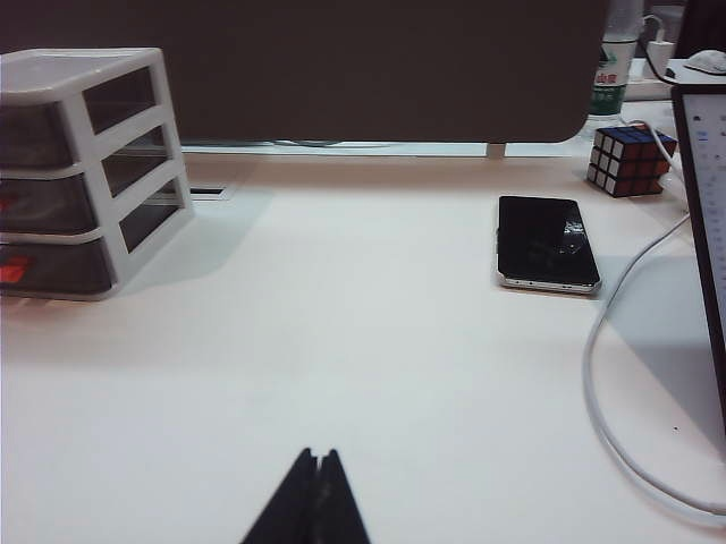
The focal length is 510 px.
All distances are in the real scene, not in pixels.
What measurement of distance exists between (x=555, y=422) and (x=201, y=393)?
8.13 inches

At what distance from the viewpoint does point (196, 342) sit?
35.2 cm

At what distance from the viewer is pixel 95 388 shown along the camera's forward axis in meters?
0.317

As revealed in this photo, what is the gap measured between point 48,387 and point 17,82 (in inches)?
7.81

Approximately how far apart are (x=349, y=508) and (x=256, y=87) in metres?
0.616

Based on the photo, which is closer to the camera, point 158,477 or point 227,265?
point 158,477

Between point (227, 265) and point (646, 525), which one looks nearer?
point (646, 525)

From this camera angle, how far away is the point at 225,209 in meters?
0.541

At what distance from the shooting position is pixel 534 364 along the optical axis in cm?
33.0

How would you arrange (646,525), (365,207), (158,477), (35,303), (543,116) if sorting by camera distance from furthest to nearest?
(543,116) > (365,207) > (35,303) > (158,477) > (646,525)

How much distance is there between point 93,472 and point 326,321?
16.7cm

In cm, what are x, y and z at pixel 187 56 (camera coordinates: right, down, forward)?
(-21.7, -25.6, 61.9)

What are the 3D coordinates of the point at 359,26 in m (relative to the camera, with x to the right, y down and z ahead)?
(-0.012, -0.270, 0.573)

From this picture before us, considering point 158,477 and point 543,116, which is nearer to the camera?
point 158,477

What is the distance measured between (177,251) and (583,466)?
1.196 ft

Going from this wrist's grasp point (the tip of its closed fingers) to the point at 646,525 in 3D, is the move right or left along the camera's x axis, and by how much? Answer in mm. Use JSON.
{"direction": "right", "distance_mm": 136}

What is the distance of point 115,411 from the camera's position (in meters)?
0.300

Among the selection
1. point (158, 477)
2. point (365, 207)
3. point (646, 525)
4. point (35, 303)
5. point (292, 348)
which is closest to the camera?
point (646, 525)

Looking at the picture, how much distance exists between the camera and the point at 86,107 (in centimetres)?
35.8

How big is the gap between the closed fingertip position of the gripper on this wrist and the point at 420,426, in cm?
20.1

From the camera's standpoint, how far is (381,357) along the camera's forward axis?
33.7cm

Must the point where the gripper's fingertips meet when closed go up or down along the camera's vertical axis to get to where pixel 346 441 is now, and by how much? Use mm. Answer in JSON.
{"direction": "down", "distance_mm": 55}

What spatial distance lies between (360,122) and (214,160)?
0.196 meters

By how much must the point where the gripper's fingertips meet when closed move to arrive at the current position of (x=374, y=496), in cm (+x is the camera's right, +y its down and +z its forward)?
(1.2, 7.3, 15.5)

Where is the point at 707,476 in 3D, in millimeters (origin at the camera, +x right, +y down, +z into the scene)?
(168, 103, 257)

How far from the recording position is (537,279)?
399 mm

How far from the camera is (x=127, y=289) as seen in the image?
0.411 m
